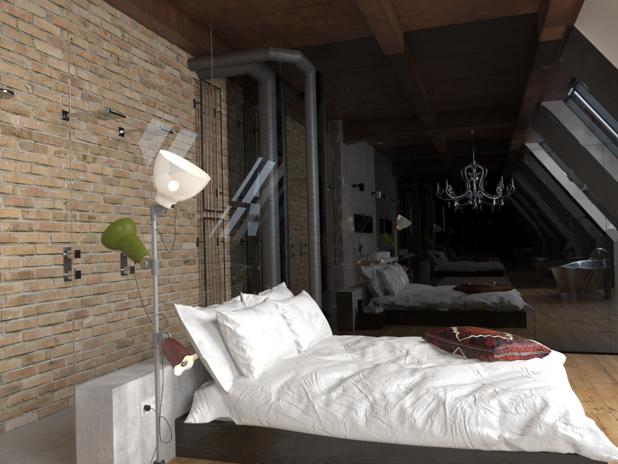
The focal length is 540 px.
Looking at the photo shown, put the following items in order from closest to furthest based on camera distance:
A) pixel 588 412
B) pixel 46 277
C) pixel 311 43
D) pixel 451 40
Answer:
1. pixel 588 412
2. pixel 46 277
3. pixel 451 40
4. pixel 311 43

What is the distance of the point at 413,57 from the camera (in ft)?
18.7

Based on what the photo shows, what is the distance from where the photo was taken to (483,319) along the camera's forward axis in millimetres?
5454

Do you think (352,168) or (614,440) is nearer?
(614,440)

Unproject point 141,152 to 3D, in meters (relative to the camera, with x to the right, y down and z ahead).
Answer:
(-0.95, -0.45, 3.03)

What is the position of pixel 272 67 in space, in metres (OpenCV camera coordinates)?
(-0.34, -1.53, 4.99)

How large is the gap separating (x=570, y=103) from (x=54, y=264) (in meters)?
4.82

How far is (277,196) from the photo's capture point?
197 inches

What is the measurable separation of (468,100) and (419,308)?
2.22 m

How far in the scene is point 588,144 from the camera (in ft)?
17.0

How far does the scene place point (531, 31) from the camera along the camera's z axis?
534 centimetres

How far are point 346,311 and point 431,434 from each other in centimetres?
347

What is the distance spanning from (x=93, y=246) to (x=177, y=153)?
97cm

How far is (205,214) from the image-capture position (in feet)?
12.1

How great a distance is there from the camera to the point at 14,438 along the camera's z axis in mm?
3236

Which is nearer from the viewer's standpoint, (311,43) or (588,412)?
(588,412)

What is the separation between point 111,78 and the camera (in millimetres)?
2802

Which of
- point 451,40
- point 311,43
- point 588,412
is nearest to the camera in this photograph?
point 588,412

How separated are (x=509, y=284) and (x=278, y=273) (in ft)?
7.68

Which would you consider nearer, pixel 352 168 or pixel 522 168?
pixel 522 168

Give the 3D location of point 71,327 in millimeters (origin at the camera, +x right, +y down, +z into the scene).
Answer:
(-1731, 693, 3901)

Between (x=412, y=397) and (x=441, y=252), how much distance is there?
3.17 metres

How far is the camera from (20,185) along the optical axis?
352 centimetres
